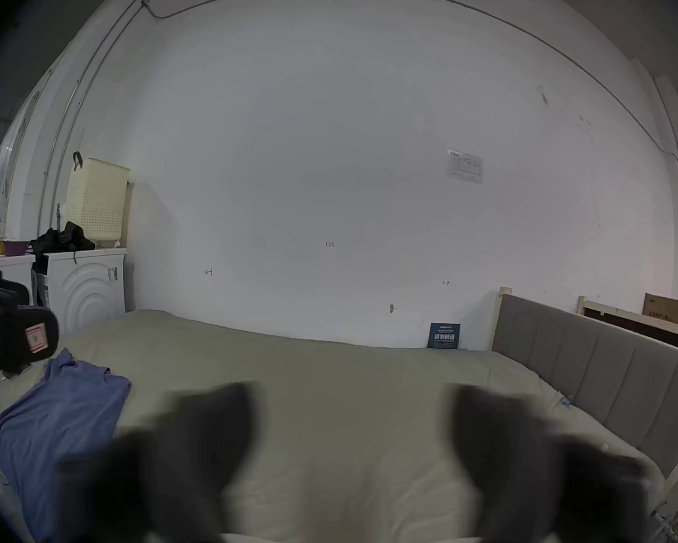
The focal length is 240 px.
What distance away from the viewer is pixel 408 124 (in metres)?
1.11

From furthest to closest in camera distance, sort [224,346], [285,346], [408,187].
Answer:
[408,187] > [285,346] > [224,346]

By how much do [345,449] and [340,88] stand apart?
61.39 inches

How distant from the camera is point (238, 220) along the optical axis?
1.18 meters

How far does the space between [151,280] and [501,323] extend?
2023 millimetres

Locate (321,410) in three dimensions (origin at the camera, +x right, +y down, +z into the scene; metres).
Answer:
(-0.053, 0.378, 0.588)

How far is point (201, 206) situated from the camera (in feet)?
3.85

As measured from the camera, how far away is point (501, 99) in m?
1.06

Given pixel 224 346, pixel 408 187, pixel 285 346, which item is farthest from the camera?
pixel 408 187

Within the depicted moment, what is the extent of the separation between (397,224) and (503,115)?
105.6 cm

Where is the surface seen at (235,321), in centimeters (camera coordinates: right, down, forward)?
(-55.8, 26.5, 120.9)

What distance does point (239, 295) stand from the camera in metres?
1.20

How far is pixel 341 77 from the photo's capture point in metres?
1.09

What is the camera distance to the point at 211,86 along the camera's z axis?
43.66 inches

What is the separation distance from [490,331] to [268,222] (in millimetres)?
1344

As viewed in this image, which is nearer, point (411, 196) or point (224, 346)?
point (224, 346)

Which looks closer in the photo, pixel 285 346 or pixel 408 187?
pixel 285 346

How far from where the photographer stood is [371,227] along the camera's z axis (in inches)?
45.74

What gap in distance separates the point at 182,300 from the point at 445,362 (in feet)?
4.66

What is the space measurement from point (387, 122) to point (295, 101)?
522mm

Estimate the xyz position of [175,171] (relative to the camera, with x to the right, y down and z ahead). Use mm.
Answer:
(-991, -600, 1164)

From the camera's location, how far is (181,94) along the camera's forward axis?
1117 mm

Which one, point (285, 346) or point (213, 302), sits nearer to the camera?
point (285, 346)
